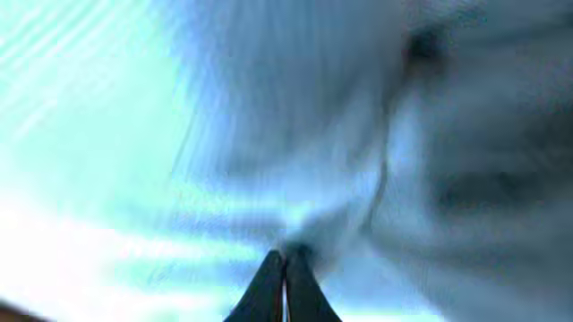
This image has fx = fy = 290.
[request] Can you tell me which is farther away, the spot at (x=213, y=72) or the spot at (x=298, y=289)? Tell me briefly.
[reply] The more distant is the spot at (x=213, y=72).
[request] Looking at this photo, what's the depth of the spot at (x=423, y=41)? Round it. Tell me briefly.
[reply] The depth is 9 cm.
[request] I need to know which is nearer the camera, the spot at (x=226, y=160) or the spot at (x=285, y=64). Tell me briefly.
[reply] The spot at (x=285, y=64).
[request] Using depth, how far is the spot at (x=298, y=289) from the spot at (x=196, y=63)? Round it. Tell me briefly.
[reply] It comes to 8 cm.
